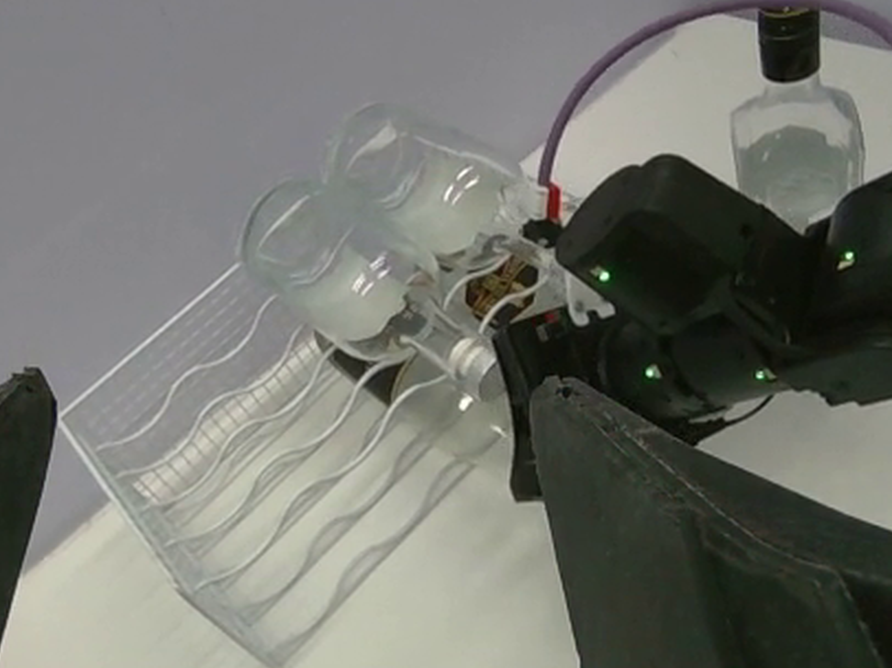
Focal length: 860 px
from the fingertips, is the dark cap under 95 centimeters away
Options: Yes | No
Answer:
Yes
